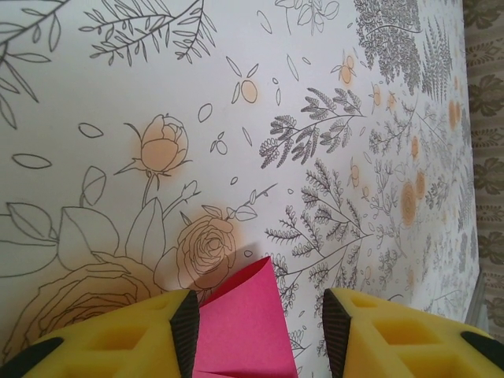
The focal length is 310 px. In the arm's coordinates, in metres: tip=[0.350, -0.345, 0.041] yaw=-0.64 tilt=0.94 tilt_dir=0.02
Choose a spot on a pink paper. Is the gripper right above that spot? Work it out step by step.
Pink paper: pixel (244, 342)
Spot straight below the gripper: (216, 290)
Offset right in the image ~ 0.013 m
Offset up in the image ~ -0.023 m
Image right, in the arm's axes = (cos(yaw), sin(yaw)) = (cos(-0.64), sin(-0.64)) = (0.802, -0.597)
Image up, in the arm's axes = (-sin(yaw), cos(yaw)) = (0.597, 0.802)
Move = offset right * image right + offset up * image up = 0.013 * (0.802, -0.597) + (-0.023) * (0.597, 0.802) = (-0.003, -0.026) m
Target = tip + move = (0.350, -0.345) + (-0.003, -0.026) = (0.347, -0.371) m
Distance to move = sqrt((-0.003)**2 + (-0.026)**2) = 0.026 m
Lined up (within 0.02 m)? 0.026 >= 0.02, so no
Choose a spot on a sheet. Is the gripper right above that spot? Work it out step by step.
Sheet: pixel (186, 141)
Spot straight below the gripper: (216, 290)
Offset right in the image ~ -0.012 m
Offset up in the image ~ 0.052 m
Image right, in the arm's axes = (cos(yaw), sin(yaw)) = (cos(-0.64), sin(-0.64)) = (0.802, -0.597)
Image up, in the arm's axes = (-sin(yaw), cos(yaw)) = (0.597, 0.802)
Move = offset right * image right + offset up * image up = -0.012 * (0.802, -0.597) + 0.052 * (0.597, 0.802) = (0.021, 0.049) m
Target = tip + move = (0.350, -0.345) + (0.021, 0.049) = (0.371, -0.296) m
Distance to move = sqrt(0.021**2 + 0.049**2) = 0.053 m
Lined up (within 0.02 m)? 0.053 >= 0.02, so no
